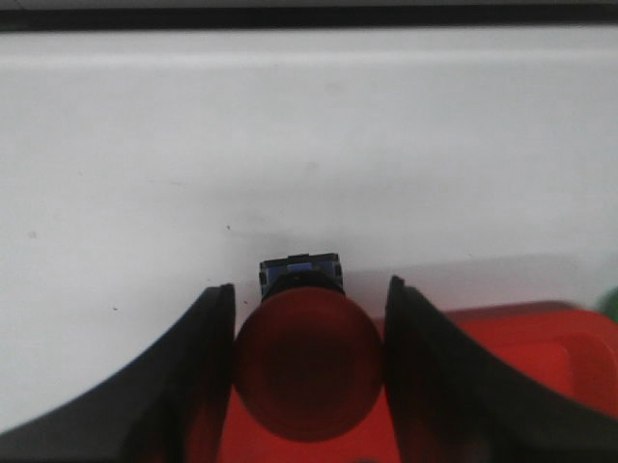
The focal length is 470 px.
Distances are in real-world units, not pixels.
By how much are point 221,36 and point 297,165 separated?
3.65 inches

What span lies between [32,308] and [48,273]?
21 millimetres

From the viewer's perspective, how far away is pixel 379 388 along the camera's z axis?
11.3 cm

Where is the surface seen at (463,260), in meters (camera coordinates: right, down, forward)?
(0.097, 0.032, 0.301)

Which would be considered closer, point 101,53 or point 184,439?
point 184,439

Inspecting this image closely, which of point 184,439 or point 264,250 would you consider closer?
point 184,439

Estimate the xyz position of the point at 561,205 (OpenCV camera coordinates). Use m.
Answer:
(0.164, -0.003, 0.310)

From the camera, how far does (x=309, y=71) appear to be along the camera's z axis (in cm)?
29.9

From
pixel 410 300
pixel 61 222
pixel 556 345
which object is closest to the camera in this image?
pixel 410 300

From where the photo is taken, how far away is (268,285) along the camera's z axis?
0.538 ft

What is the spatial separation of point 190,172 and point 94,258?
0.074 m

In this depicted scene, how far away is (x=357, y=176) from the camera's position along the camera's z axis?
300 mm

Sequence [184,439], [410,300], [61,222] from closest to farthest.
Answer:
[184,439] → [410,300] → [61,222]

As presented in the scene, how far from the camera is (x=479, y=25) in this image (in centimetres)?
31.5

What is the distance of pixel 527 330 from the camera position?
272 millimetres

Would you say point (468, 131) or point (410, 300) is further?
point (468, 131)

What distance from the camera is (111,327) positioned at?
0.276 meters

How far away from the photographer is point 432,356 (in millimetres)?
86

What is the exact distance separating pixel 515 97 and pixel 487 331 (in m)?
0.152

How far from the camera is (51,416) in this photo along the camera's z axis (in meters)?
0.067

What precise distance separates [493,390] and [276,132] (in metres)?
0.240

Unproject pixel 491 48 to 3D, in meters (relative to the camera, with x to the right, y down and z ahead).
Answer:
(0.119, -0.106, 0.313)

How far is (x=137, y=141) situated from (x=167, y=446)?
0.789 feet
